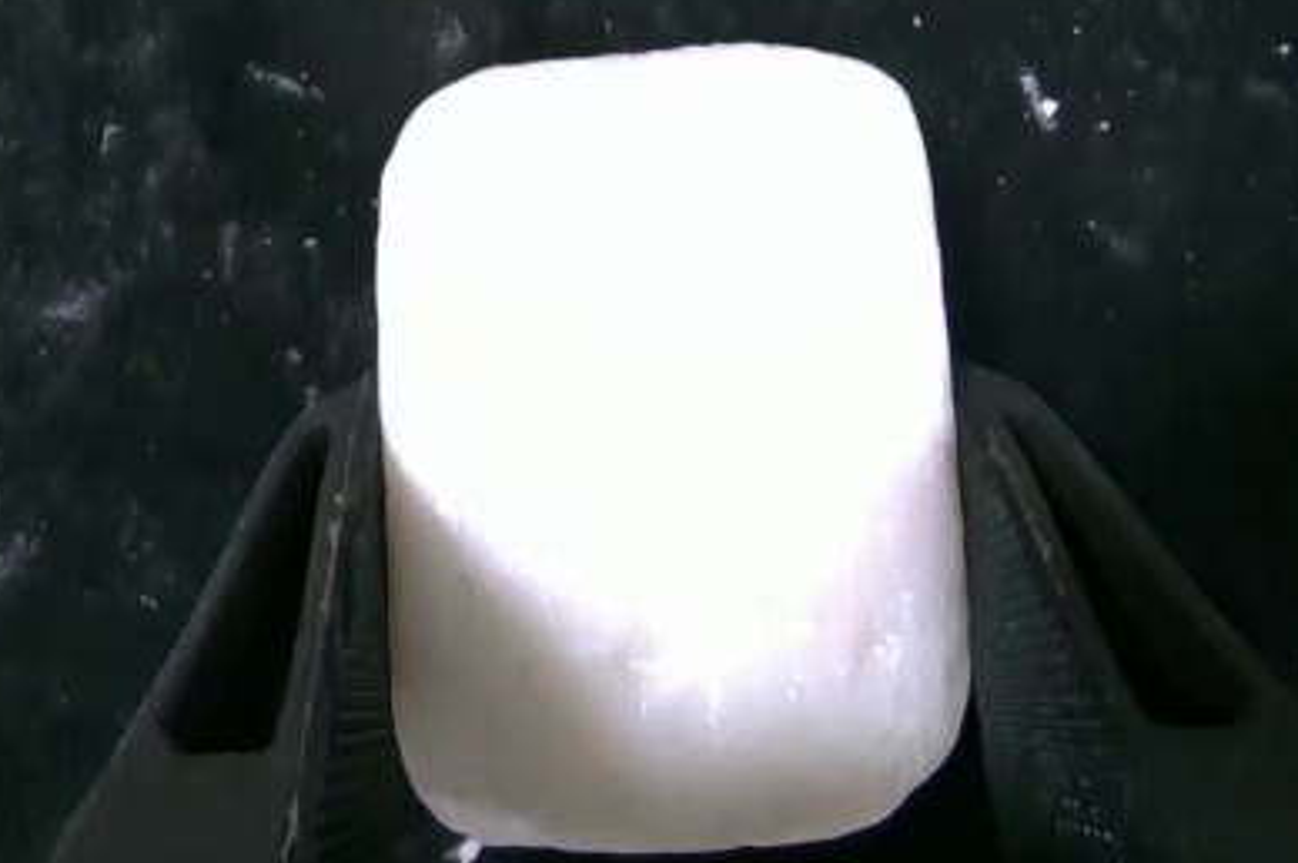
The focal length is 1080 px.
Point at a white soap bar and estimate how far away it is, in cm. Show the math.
Location: (677, 526)
Endpoints: (646, 55), (690, 846)
Span in the image = sqrt((690 - 646)^2 + (846 - 55)^2) = 792 px
Physical span ≈ 8.9 cm
Depth = focal length * physical span / span in the image = 1080 * 8.9 / 792 = 12.1 cm
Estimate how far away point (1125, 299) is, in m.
0.135
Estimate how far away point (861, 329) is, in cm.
11.5
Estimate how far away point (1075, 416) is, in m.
0.133
